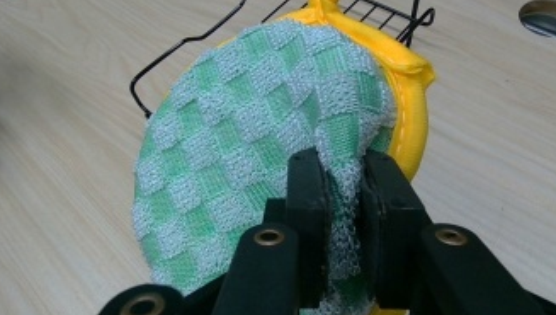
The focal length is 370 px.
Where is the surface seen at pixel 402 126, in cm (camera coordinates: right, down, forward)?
(4.1, -1.0, 11.9)

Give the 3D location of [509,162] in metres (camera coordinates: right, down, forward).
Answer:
(0.165, 0.004, 0.251)

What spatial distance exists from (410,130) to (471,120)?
189 mm

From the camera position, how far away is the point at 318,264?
0.08 metres

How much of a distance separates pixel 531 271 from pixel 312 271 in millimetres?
208

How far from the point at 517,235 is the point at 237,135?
7.97 inches

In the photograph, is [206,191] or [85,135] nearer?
[206,191]

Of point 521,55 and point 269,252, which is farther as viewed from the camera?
point 521,55

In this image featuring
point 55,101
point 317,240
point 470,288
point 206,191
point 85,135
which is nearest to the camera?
point 470,288

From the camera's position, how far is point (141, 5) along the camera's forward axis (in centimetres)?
42.3

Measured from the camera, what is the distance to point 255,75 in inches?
5.17

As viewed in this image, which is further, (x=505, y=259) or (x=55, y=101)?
(x=55, y=101)

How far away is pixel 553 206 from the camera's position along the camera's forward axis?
9.04 inches

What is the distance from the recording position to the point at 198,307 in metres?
0.07

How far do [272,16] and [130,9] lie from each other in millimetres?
169

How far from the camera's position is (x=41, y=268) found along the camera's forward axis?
11.22 inches

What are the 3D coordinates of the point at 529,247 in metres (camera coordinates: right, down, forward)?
(0.159, 0.057, 0.221)

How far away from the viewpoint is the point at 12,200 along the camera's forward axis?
323 mm

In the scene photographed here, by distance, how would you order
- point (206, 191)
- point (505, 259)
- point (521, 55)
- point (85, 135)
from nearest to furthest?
point (206, 191), point (505, 259), point (521, 55), point (85, 135)

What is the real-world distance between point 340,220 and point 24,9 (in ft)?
1.73

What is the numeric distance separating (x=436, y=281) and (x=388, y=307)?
2.0 cm

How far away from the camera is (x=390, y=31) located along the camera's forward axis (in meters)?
0.33

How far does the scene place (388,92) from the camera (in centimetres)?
10.9
